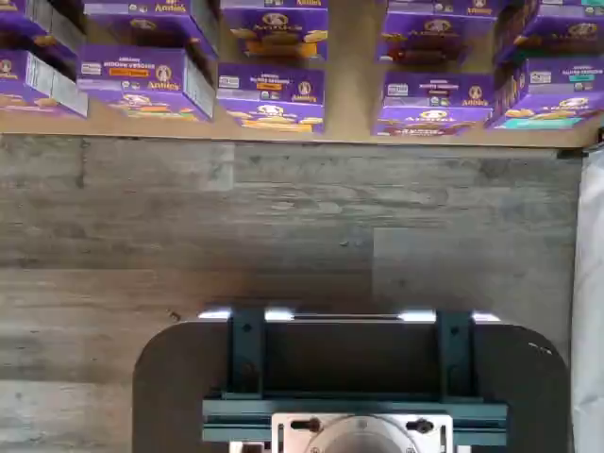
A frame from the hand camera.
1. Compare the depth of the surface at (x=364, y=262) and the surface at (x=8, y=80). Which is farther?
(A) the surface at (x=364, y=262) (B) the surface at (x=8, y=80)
(A) the surface at (x=364, y=262)
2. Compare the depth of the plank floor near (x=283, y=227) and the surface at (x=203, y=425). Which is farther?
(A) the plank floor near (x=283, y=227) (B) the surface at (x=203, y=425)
(A) the plank floor near (x=283, y=227)
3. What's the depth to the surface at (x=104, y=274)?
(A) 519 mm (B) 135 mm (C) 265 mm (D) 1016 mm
(D) 1016 mm
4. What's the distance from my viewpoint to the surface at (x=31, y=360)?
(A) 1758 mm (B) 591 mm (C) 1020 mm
(C) 1020 mm
